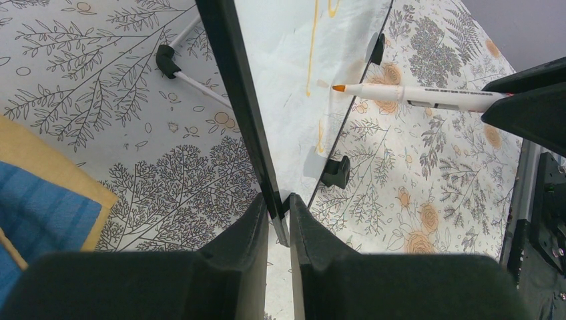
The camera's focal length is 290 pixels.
Is my end effector aligned on the marker inside 2 in? Answer: No
Is my end effector aligned on the whiteboard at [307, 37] inside 2 in? Answer: No
Along the direction of approach, how far does the whiteboard lie ahead of the tips? Answer: 0.4 in forward.
From this vantage point, how far off is the marker? Answer: About 5.5 in from the camera.
